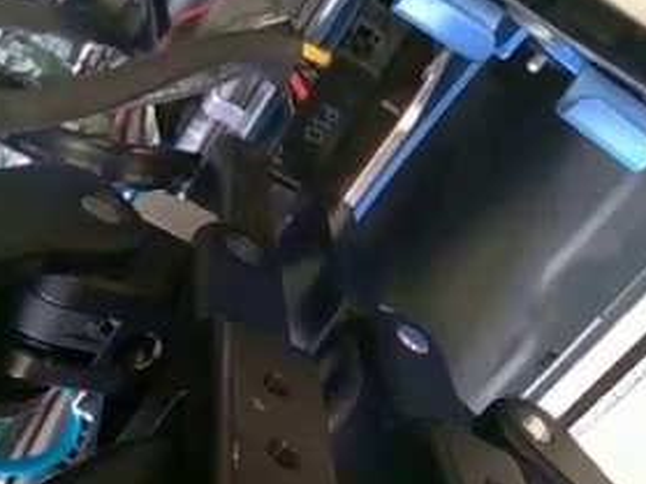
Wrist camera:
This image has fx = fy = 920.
Prompt: Could you estimate how far the spot at (353, 114) is from the camera, in centimeters?
Response: 15.2

Prompt: Could you estimate how far the spot at (505, 276) is from the camera, in centimeters?
Response: 21.0

Prompt: Could you estimate how far the spot at (313, 121) is from the camera, in centimeters?
Response: 15.0

